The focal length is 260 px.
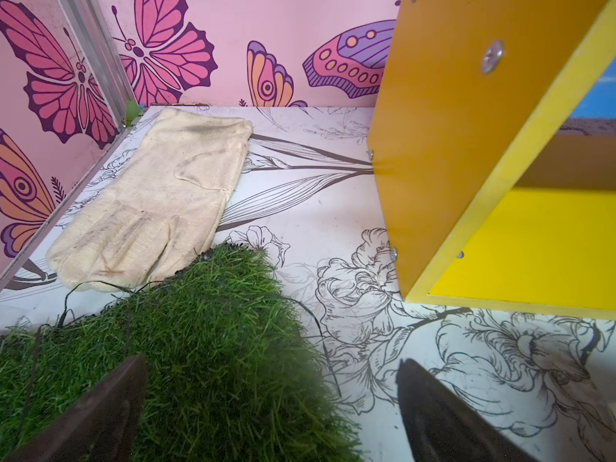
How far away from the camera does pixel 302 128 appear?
34.5cm

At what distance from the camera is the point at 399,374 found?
101mm

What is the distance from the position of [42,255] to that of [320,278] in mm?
244

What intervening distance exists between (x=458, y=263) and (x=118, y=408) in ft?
0.726

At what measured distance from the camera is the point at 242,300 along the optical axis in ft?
0.495

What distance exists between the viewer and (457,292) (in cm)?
19.9

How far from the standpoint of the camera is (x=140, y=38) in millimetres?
337

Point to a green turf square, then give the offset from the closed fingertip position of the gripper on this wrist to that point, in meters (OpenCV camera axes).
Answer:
(154, 360), offset (-0.072, 0.020, 0.042)

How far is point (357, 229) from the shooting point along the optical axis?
0.794ft

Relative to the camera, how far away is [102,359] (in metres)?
0.136

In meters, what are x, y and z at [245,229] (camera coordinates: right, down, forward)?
(-0.059, -0.002, 0.233)

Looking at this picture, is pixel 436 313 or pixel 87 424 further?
pixel 436 313

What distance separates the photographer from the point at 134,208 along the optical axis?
227 mm

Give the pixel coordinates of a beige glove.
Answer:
(161,191)

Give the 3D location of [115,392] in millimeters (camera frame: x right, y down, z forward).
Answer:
(-58, 46, 71)

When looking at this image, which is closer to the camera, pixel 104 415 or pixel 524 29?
pixel 104 415

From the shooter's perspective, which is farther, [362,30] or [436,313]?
[362,30]

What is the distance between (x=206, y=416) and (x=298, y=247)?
0.433 ft

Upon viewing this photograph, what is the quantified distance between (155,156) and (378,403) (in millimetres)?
304
